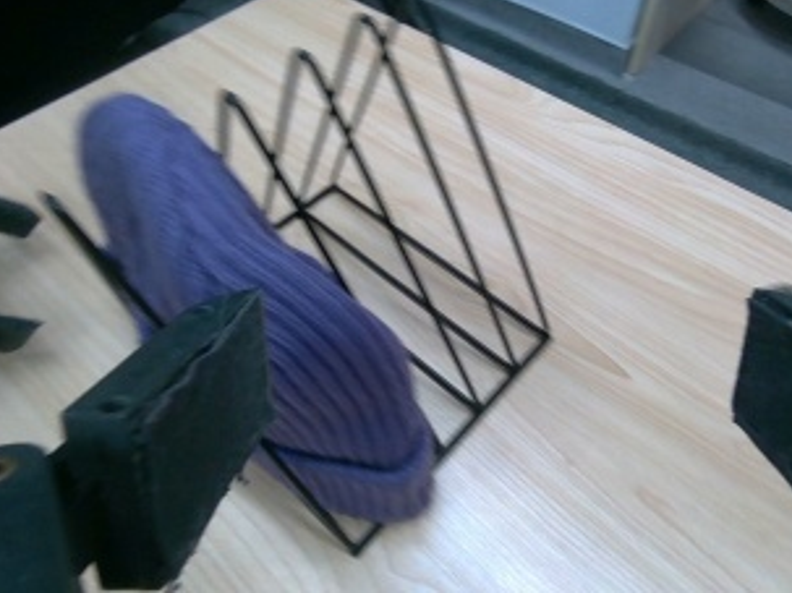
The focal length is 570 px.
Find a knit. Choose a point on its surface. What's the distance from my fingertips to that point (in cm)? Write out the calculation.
Where the fingertips would meet: at (498, 312), depth ~ 11.2 cm
Knit: at (199, 246), depth ~ 16.2 cm
Forward = object depth - fingertip depth = 16.2 - 11.2 = 5.0 cm
Right of the fingertips ~ -8.1 cm
Down from the fingertips ~ -1.6 cm
Distance = sqrt(forward**2 + right**2 + down**2) = sqrt(5.0**2 + (-8.1)**2 + (-1.6)**2) = 9.7 cm
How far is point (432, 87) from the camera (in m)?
0.476
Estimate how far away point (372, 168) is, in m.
0.420
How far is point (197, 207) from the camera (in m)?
0.166
